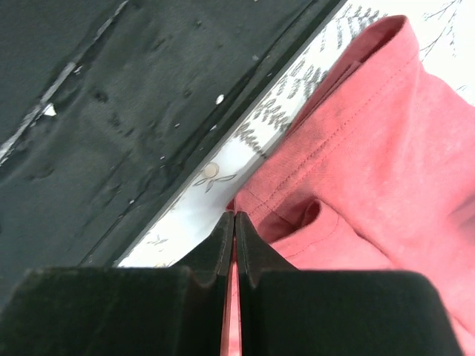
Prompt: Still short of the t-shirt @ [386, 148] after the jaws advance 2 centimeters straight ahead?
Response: yes

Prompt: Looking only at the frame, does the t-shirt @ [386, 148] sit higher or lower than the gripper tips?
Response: higher

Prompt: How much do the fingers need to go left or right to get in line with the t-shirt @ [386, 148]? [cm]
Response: right 8.3 centimeters

